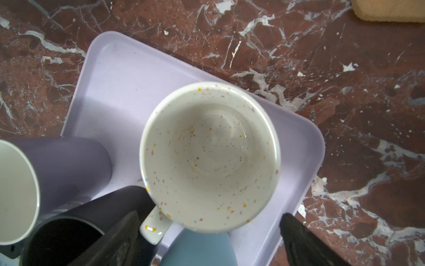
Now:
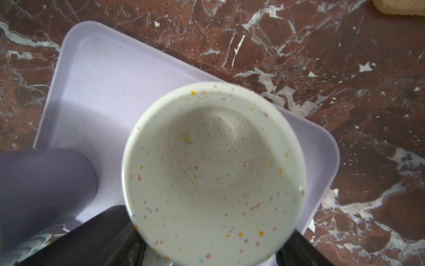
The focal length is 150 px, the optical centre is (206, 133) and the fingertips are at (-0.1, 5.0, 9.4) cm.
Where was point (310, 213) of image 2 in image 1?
[299, 198]
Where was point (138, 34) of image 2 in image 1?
[150, 41]
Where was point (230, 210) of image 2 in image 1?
[223, 193]
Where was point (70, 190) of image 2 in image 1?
[89, 172]
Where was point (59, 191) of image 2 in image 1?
[81, 172]
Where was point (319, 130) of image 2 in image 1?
[306, 123]
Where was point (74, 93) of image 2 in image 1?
[95, 92]
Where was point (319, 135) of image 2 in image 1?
[306, 128]
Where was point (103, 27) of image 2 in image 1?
[122, 35]
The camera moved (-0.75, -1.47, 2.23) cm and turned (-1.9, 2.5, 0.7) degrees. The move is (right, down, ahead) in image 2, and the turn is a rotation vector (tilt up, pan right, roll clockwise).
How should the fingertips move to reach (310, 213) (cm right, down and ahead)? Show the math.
Match in image 1: (299, 198)
Lens distortion: small
With the camera's turn undone = (299, 198) rotated by (1.9, -2.5, -0.7) degrees = (290, 190)
Disparity in y = 190 − 213 = -23 px
Pixels from centre = 190 − 133 = 57 px
Depth = (focal length × move down − pixels from centre × move ahead) / disparity = (150 × (-1.47) − 57 × 2.23) / (-23) = (-220.5 − 127.11) / (-23) = -347.61 / (-23) = 15.1 cm
Right of the camera ≈ 10.5 cm
Down from the camera ≈ 7.5 cm
From the fingertips = (right, down, depth) − fingertips = (10.5, 7.5, 15.1) − (-0.1, 5.0, 9.4) = (10.6, 2.5, 5.7) cm
Between the fingers? no
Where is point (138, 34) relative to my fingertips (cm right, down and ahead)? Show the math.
Match in image 1: (150, 41)
Lens distortion: small
With the camera's turn undone = (150, 41) rotated by (1.9, -2.5, -0.7) degrees = (140, 33)
Disparity in x = 140 − 138 = 2 px, too small to triangulate
Estimated depth ≈ 16.8 cm
Right of the camera ≈ -7.7 cm
Down from the camera ≈ -10.4 cm
From the fingertips = (right, down, depth) − fingertips = (-7.7, -10.4, 16.8) − (-0.1, 5.0, 9.4) = (-7.6, -15.4, 7.4) cm
Between the fingers? no
